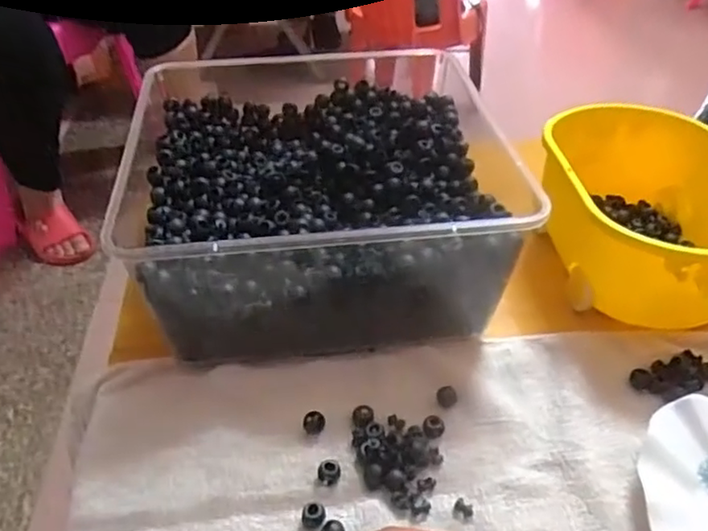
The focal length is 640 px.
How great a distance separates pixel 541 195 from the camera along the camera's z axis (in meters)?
0.45

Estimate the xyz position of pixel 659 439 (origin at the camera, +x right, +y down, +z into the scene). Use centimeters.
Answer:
(21.2, 12.1, 44.4)

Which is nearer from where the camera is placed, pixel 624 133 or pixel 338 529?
pixel 338 529

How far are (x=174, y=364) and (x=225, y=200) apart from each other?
14.1cm

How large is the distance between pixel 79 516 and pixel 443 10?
1.44 metres

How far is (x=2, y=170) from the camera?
54.61 inches

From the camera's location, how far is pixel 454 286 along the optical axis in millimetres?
483

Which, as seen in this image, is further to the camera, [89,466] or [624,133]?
[624,133]

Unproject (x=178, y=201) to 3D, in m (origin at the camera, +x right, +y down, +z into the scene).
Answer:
(-0.145, -0.053, 0.528)

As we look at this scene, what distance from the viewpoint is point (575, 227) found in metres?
0.54

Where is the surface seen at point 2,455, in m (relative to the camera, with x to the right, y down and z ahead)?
(-0.572, 0.310, 1.041)

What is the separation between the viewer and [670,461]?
0.43m

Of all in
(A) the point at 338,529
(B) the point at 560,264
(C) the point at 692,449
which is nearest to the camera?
(A) the point at 338,529

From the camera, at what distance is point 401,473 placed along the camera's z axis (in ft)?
1.41

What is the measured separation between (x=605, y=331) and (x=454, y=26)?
3.970ft

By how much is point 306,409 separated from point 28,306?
1024mm

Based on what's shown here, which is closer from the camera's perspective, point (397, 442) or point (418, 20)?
point (397, 442)

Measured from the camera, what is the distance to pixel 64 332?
1.25m

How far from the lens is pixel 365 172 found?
580 mm

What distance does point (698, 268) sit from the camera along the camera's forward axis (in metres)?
0.47

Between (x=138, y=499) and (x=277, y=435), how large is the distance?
3.98 inches

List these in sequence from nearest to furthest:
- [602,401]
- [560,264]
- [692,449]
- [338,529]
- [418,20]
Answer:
1. [338,529]
2. [692,449]
3. [602,401]
4. [560,264]
5. [418,20]

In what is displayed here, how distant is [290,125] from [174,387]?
0.950ft
